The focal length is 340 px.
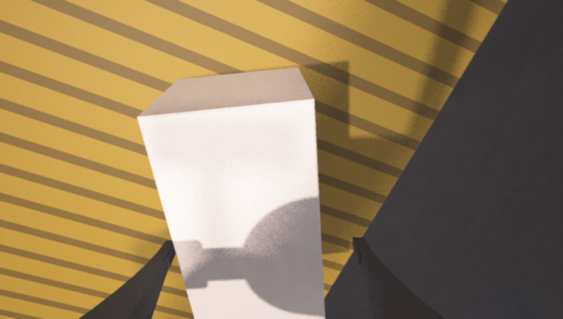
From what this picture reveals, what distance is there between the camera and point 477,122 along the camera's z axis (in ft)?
4.00

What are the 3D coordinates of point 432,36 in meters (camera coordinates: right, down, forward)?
(0.095, -0.077, 0.212)

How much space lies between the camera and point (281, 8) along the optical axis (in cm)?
20.1

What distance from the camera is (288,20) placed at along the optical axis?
204 mm

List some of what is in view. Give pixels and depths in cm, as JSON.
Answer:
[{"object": "box", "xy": [241, 192], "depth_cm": 16.2}]

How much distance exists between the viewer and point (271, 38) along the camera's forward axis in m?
0.21

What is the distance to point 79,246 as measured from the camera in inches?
10.51

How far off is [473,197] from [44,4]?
58.78 inches

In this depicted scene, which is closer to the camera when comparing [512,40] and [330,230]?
[330,230]

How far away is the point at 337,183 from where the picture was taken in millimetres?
254

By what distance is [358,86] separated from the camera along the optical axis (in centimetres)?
22.3

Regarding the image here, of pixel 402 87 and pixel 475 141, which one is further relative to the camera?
pixel 475 141

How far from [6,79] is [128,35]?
0.08m

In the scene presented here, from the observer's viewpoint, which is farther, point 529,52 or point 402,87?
point 529,52

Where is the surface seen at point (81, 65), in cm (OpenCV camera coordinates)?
(-12.4, -5.8, 20.9)

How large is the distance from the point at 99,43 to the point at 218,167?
12.0 centimetres

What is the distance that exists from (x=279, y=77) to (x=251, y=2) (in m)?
0.05

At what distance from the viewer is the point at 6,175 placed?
23.8 cm
